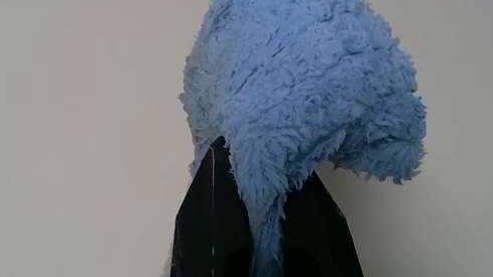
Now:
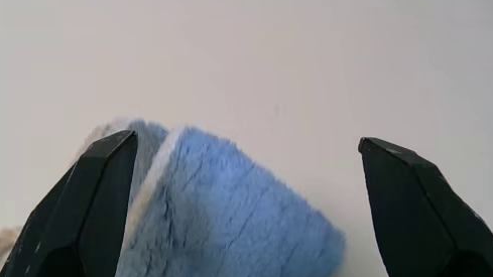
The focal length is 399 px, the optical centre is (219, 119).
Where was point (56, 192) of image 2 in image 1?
on the gripper
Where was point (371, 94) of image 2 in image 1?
[485, 135]
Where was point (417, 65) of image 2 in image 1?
out of view
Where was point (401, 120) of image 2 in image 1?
out of view
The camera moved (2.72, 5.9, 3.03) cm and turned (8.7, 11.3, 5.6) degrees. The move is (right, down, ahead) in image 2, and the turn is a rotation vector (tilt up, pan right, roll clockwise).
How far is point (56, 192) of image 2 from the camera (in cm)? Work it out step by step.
Same point in image 1: it moves with the camera, so can't triangulate
Estimated depth: about 8.8 cm
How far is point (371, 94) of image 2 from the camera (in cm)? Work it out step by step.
Same point in image 1: (485, 135)
Lens distortion: small
With the camera's turn undone = (485, 135) rotated by (-8.7, -11.3, -5.6) degrees = (389, 172)
Shift in y = 172 - 94 = 78 px
Pixels from centre = 172 - 119 = 53 px
Depth = (focal length * move down - pixels from centre * move ahead) / shift = (399 * 5.9 - 53 * 3.03) / 78 = (2354.1 - 160.59) / 78 = 2193.51 / 78 = 28.1 cm
